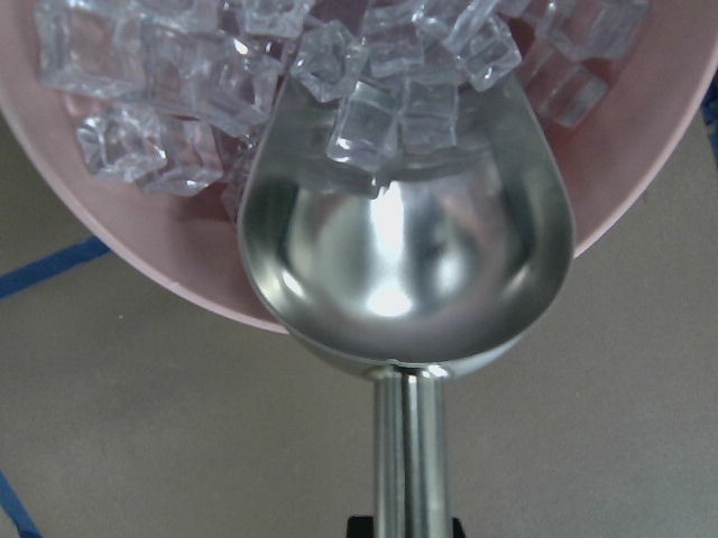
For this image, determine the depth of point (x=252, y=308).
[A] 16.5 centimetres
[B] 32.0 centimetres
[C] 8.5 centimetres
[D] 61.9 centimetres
[A]

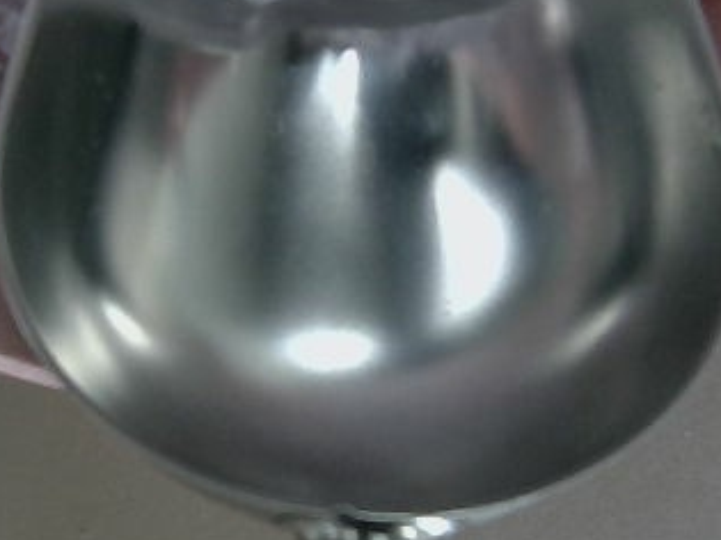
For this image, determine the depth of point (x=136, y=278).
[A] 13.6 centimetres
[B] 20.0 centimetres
[A]

